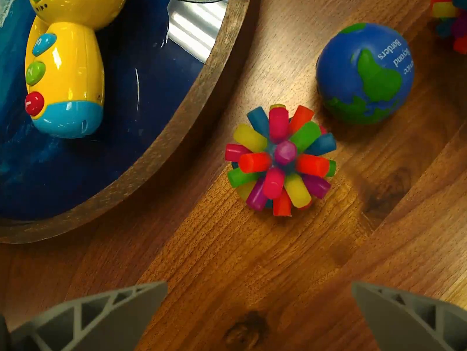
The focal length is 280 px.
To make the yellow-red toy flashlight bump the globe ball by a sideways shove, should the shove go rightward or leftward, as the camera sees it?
rightward

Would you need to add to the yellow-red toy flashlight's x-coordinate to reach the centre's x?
yes

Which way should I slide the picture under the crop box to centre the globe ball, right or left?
left

